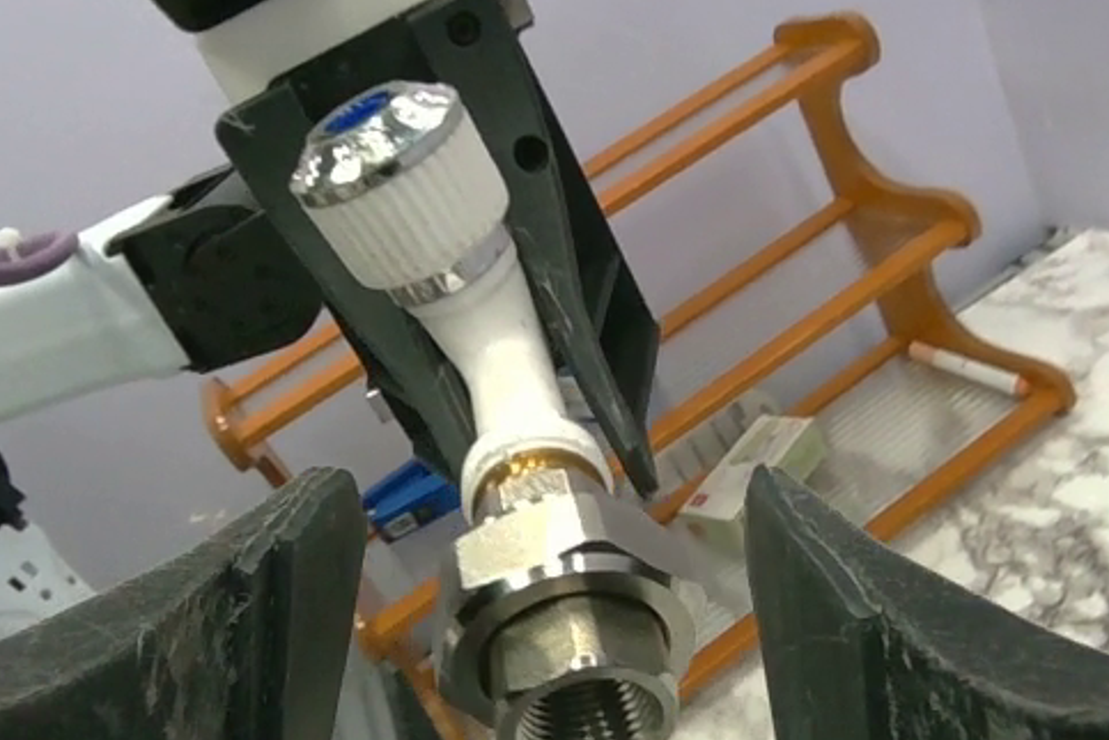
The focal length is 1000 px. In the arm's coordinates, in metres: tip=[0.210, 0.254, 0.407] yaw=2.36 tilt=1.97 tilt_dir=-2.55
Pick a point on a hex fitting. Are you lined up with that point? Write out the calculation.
Hex fitting: at (568, 626)
Going straight down, the gripper lands at: (555, 499)
Error right in the picture ≈ -0.002 m
Error up in the picture ≈ -0.019 m
Picture right, in the arm's axes = (cos(yaw), sin(yaw)) = (cos(2.36), sin(2.36)) = (-0.710, 0.704)
Picture up, in the arm's axes = (-sin(yaw), cos(yaw)) = (-0.704, -0.710)
Move = error right × picture right + error up × picture up = -0.002 × (-0.710, 0.704) + (-0.019) × (-0.704, -0.710) = (0.015, 0.012) m
Goal = tip + move = (0.210, 0.254) + (0.015, 0.012) = (0.225, 0.266) m
Length of the move = √(0.015² + 0.012²) = 0.019 m
Lined up (within 0.02 m)? 0.019 < 0.02, so yes
